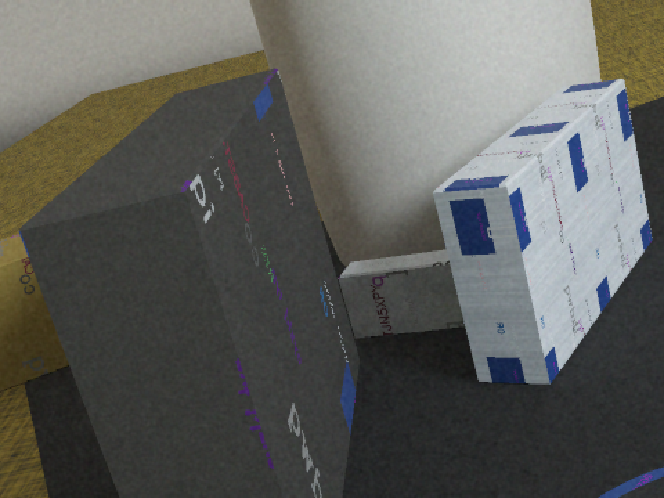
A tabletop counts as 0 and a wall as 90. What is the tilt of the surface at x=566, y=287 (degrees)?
About 90 deg.

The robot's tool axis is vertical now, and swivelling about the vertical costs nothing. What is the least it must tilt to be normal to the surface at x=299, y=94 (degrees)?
About 88 deg.

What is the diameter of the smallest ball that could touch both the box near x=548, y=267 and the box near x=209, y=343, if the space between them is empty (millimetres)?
About 43 millimetres.

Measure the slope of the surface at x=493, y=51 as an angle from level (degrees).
About 88 deg.

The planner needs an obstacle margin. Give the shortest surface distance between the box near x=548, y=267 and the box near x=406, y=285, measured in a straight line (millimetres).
About 18 millimetres.

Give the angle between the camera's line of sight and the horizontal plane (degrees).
About 18 deg.

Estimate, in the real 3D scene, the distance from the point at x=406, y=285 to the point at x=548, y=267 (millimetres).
About 72 millimetres.

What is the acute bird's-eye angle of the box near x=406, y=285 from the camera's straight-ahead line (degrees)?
About 66 deg.

